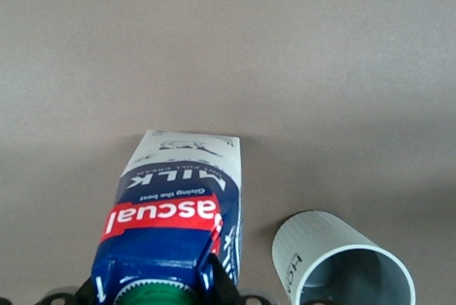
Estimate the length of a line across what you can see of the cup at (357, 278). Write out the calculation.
Physical size ≈ 11.2 cm
Edge pixels: (272, 250), (415, 298)
Apparent size = √((415 − 272)² + (298 − 250)²) = 151 px
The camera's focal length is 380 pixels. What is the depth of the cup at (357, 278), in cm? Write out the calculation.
Depth = focal length × physical size / apparent size = 380 × 11.2 / 151 = 28.2 cm
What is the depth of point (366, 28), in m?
0.332
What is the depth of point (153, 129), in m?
0.346
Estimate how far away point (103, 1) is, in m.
0.337
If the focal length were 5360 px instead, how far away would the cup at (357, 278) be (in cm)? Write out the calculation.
Depth = focal length × physical size / apparent size = 5360 × 11.2 / 151 = 397.6 cm
